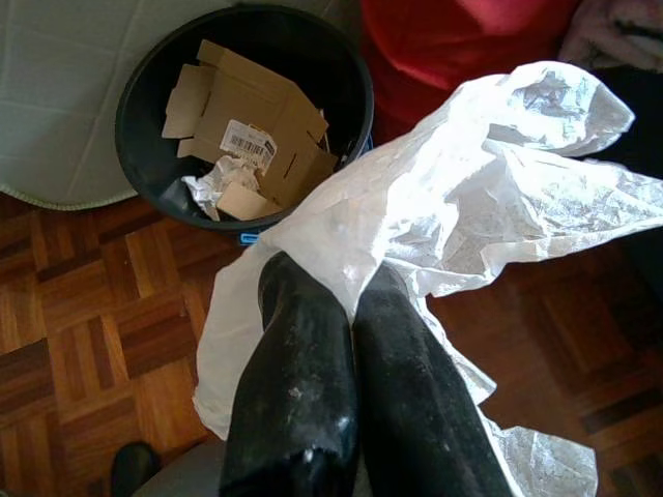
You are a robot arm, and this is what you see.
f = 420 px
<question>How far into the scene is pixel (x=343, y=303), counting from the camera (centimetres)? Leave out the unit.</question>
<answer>6.6</answer>
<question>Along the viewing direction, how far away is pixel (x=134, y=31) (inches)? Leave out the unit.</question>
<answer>19.1</answer>
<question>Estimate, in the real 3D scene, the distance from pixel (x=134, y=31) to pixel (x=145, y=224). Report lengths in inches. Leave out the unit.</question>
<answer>15.1</answer>
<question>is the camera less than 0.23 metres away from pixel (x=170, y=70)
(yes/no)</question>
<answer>no</answer>
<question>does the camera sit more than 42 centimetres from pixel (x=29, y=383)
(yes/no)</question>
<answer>yes</answer>
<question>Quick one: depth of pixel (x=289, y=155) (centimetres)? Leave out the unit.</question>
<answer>57.8</answer>
